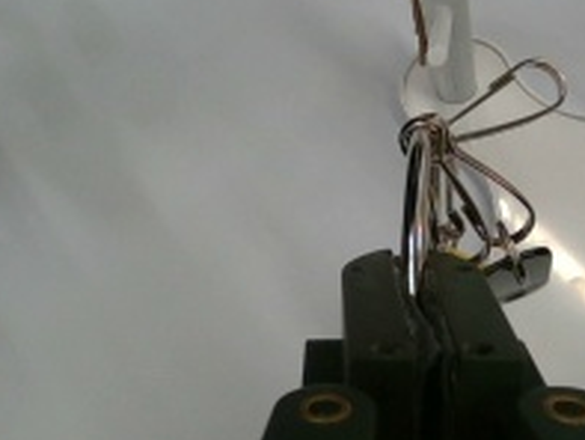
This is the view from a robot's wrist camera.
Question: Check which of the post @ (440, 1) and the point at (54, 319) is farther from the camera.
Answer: the point at (54, 319)

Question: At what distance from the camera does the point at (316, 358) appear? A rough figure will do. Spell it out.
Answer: nine centimetres

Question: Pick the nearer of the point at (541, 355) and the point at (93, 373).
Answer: the point at (541, 355)

